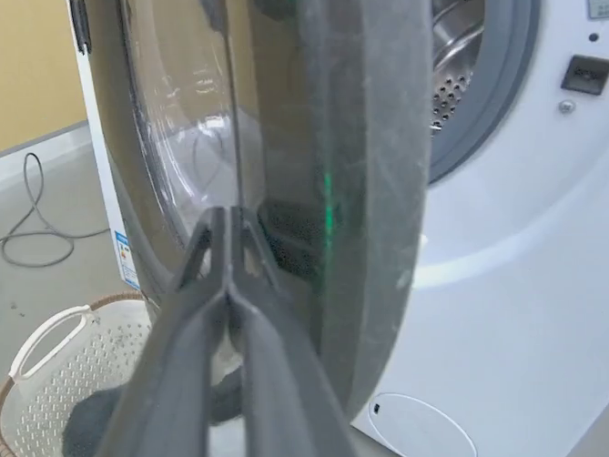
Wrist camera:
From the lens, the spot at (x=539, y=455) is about 45 centimeters away.
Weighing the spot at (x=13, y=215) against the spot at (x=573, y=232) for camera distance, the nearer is the spot at (x=573, y=232).
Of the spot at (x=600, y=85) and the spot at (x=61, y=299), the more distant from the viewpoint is the spot at (x=61, y=299).
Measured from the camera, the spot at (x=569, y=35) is 29 centimeters away.
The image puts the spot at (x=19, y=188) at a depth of 101 centimeters.
